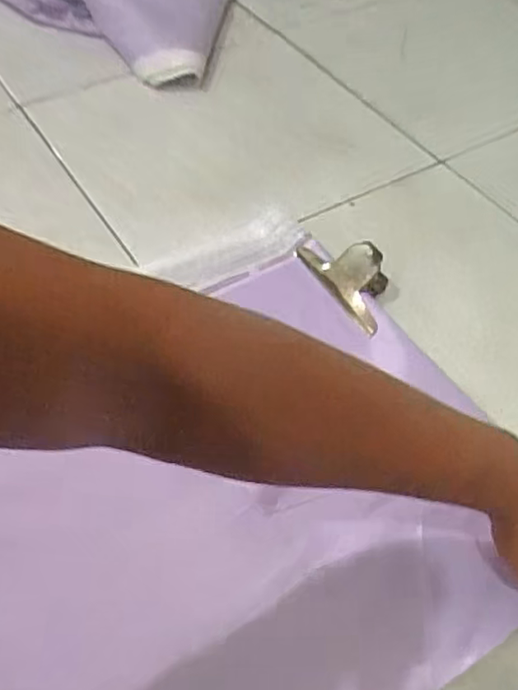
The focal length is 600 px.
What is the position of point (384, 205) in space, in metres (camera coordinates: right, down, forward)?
(0.148, -0.158, 0.712)

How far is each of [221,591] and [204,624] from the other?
2.5 cm

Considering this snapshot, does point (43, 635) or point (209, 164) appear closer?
point (43, 635)

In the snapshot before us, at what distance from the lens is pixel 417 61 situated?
100.3 centimetres

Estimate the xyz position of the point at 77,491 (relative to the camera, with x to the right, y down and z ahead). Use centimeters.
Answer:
(-12.8, 10.8, 44.2)

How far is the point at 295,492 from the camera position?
449 mm

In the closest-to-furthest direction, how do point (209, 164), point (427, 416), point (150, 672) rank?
point (427, 416) < point (150, 672) < point (209, 164)

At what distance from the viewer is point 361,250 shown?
0.618 meters

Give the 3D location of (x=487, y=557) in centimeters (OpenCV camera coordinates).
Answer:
(17.5, 16.4, 42.3)

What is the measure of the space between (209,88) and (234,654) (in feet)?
2.433

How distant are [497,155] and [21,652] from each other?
2.508 feet

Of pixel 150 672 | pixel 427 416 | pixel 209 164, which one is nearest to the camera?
pixel 427 416

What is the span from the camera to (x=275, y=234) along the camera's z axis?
2.221 feet

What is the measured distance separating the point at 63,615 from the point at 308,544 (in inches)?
7.01

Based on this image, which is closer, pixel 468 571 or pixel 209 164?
pixel 468 571

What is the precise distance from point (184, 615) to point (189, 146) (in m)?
0.605

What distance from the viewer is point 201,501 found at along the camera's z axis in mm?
445

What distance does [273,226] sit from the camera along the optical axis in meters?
0.674

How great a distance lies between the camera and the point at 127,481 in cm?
44.3

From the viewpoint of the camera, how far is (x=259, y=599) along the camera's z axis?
0.421m

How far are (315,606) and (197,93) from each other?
721mm

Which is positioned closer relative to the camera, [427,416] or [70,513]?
[427,416]

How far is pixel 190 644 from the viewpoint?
40.9cm
